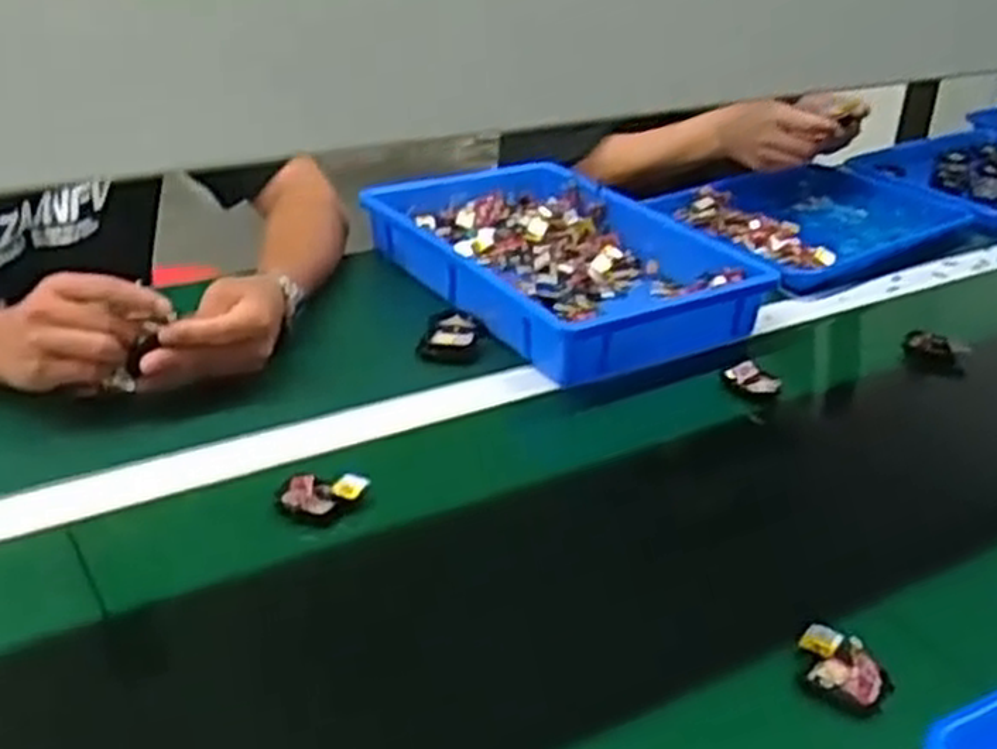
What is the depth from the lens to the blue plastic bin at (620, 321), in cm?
102.1
